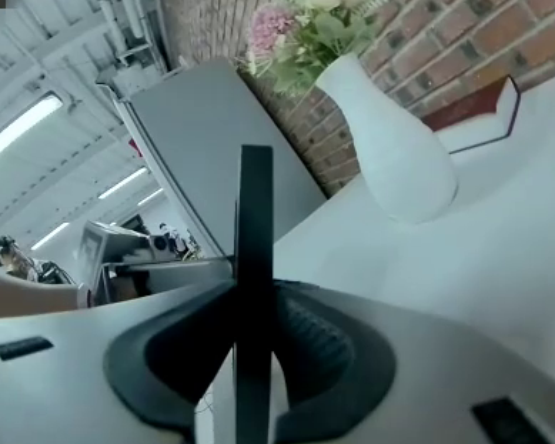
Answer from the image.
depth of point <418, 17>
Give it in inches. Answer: 10.4 in.
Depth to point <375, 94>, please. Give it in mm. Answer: 196 mm.
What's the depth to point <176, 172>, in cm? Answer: 75.3 cm.
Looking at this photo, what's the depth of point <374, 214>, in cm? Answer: 33.8 cm.
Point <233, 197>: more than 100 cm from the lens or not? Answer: No.
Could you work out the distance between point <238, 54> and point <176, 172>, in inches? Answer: 25.4 in.
